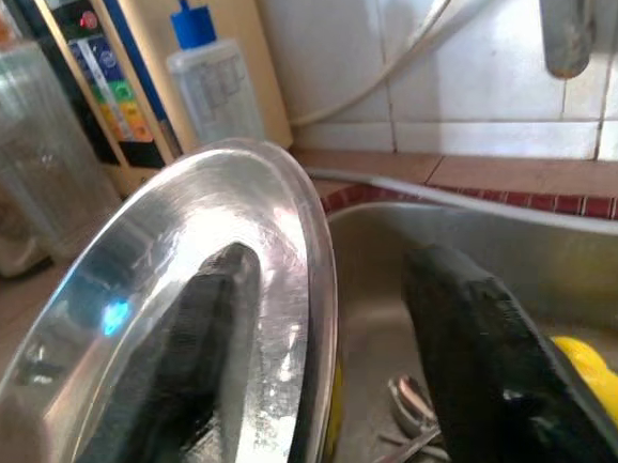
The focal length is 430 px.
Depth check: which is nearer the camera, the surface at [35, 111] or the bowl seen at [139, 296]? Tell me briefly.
The bowl seen at [139, 296] is closest.

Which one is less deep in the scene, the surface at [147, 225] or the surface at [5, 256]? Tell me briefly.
The surface at [147, 225] is closest.

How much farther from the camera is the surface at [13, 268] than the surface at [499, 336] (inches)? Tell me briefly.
Roughly 14.4 in farther from the camera.

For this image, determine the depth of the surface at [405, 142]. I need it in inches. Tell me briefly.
The surface at [405, 142] sits about 18.6 in away.

